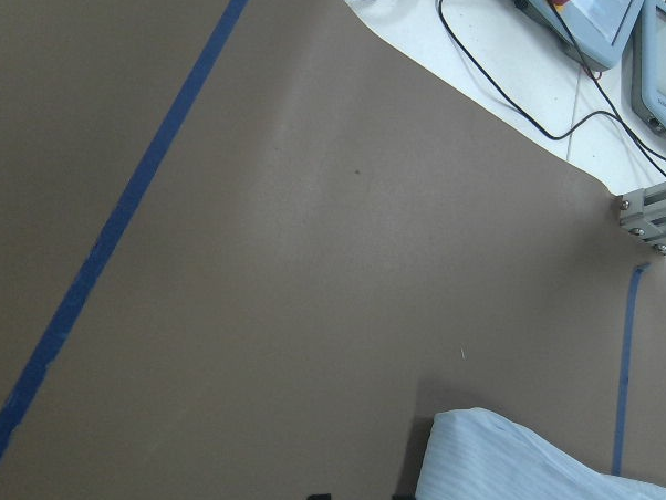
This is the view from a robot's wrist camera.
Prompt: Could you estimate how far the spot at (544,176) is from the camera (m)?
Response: About 0.440 m

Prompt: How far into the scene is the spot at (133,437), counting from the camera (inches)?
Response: About 10.0 in

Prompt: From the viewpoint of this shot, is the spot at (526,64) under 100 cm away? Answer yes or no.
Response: Yes

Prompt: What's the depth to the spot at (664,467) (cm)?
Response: About 41.9 cm

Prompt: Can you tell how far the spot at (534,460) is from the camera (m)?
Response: About 0.359 m

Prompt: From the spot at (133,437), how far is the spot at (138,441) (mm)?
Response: About 4 mm

